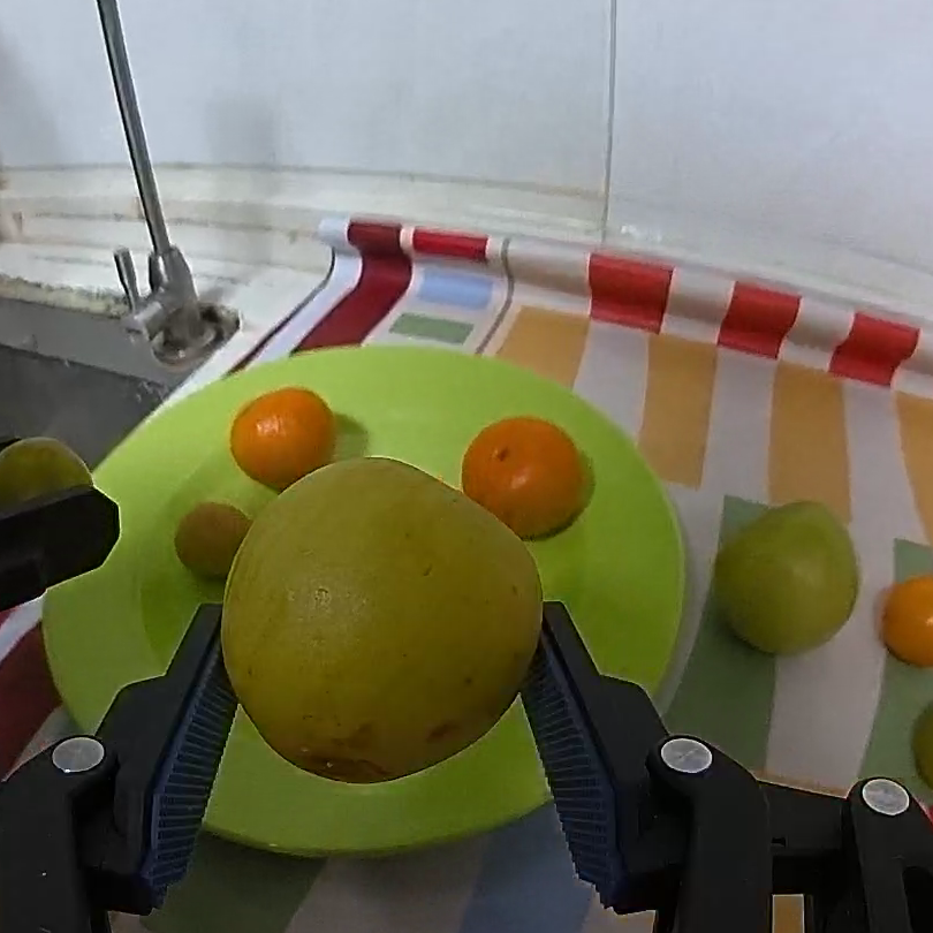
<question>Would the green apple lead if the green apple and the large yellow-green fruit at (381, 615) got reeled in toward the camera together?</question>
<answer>no</answer>
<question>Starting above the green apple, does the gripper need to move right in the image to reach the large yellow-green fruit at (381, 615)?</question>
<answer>no</answer>
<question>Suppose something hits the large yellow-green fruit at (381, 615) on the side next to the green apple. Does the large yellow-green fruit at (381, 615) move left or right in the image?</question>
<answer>left</answer>
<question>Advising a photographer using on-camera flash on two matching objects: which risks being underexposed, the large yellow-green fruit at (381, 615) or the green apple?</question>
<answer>the green apple</answer>
